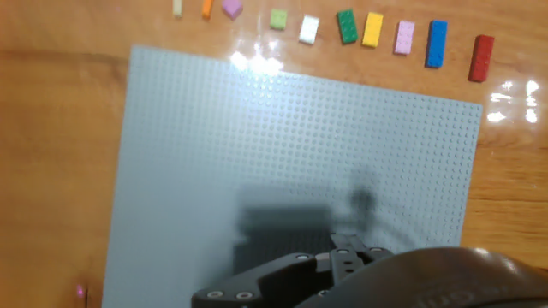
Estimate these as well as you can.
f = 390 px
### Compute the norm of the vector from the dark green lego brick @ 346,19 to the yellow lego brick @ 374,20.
3.0 centimeters

